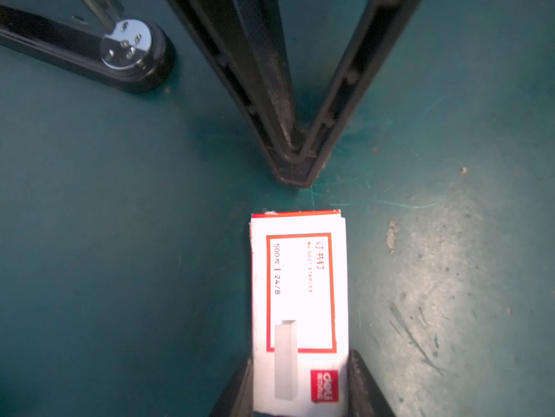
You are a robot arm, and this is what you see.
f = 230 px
In the left-right direction, the red label is displaced from the claw by 1.0 cm to the right.
